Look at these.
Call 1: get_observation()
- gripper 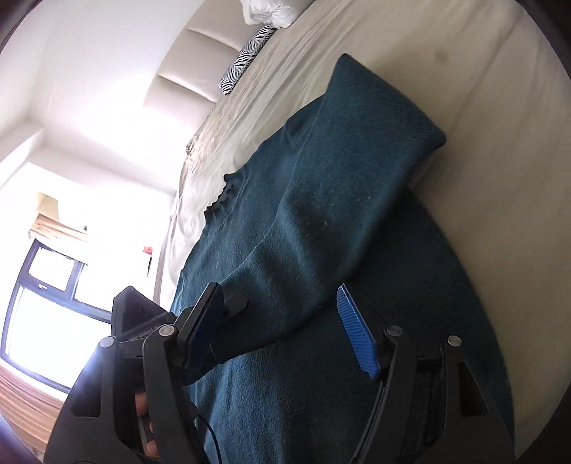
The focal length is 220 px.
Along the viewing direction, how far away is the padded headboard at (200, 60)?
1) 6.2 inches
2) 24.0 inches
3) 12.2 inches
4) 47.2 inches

4

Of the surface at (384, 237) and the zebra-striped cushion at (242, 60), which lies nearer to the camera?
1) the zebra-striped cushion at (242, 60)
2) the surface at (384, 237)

2

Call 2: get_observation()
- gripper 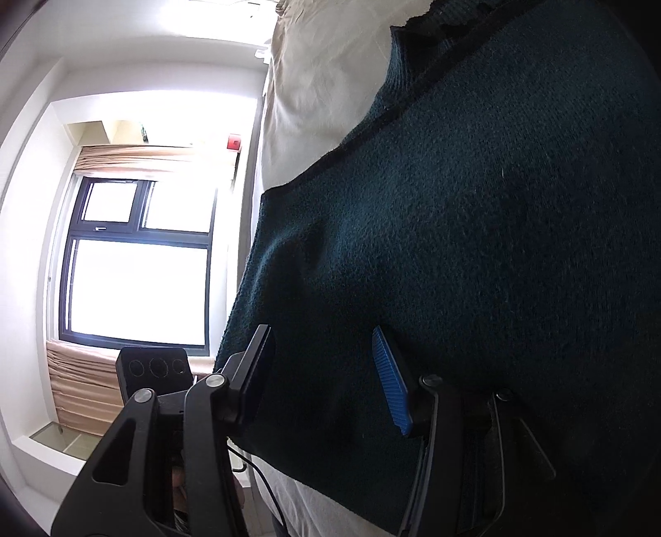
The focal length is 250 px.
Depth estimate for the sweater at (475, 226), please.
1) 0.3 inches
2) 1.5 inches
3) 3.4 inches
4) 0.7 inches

3

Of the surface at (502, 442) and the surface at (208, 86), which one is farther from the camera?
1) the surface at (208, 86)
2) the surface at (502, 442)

1

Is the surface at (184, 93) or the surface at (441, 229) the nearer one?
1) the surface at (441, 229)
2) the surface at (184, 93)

1

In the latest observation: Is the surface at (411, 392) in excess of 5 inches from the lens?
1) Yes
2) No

2

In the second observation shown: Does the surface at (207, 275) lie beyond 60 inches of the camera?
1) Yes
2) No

1

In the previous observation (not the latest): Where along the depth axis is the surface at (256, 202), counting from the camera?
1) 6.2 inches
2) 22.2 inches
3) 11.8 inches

3

